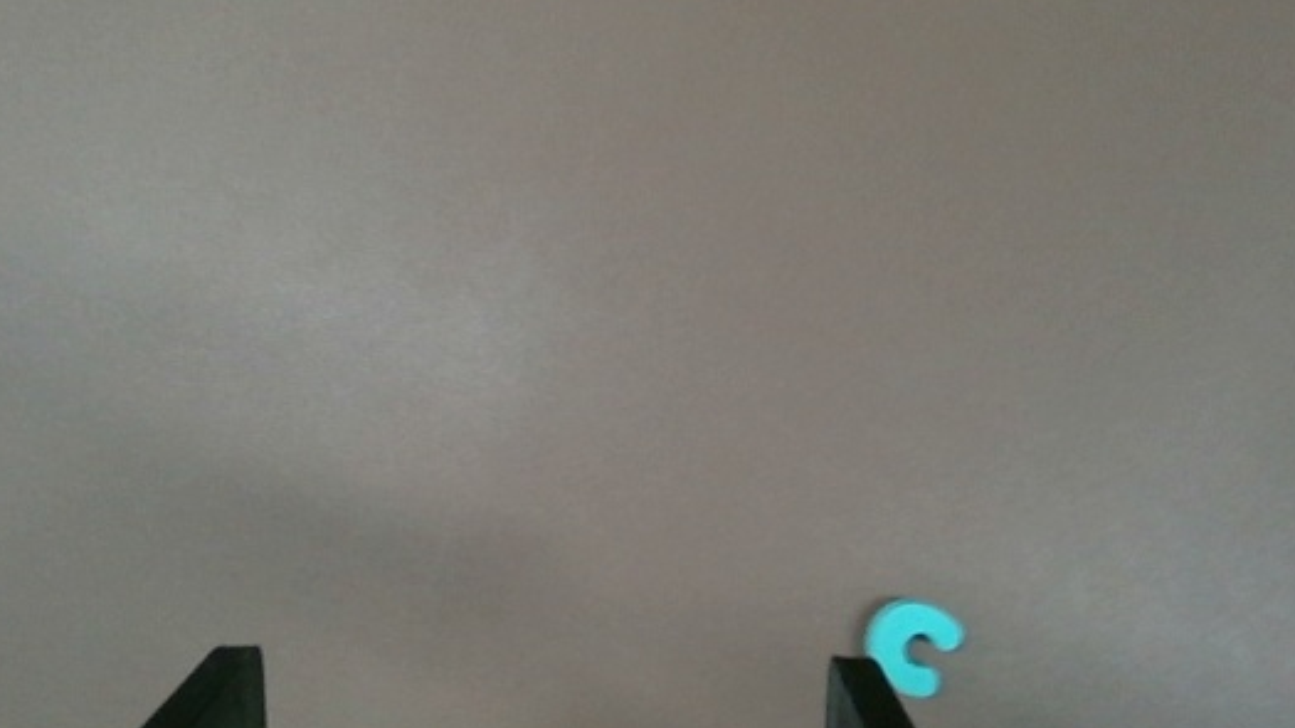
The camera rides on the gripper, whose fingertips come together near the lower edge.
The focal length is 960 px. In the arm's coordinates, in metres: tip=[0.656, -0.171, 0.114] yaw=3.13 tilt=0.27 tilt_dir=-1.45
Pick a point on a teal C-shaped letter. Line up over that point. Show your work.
Teal C-shaped letter: pixel (891, 640)
Going straight down, the gripper lands at: (588, 625)
Error right in the image ≈ 0.085 m
Error up in the image ≈ -0.005 m
Image right, in the arm's axes = (cos(yaw), sin(yaw)) = (cos(3.13), sin(3.13)) = (-1.000, 0.012)
Image up, in the arm's axes = (-sin(yaw), cos(yaw)) = (-0.012, -1.000)
Move = error right × image right + error up × image up = 0.085 × (-1.000, 0.012) + (-0.005) × (-0.012, -1.000) = (-0.085, 0.006) m
New position = tip + move = (0.656, -0.171) + (-0.085, 0.006) = (0.571, -0.165) m
Length of the move = √((-0.085)² + 0.006²) = 0.085 m
Already lined up (within 0.02 m)? 0.085 ≥ 0.02, so no
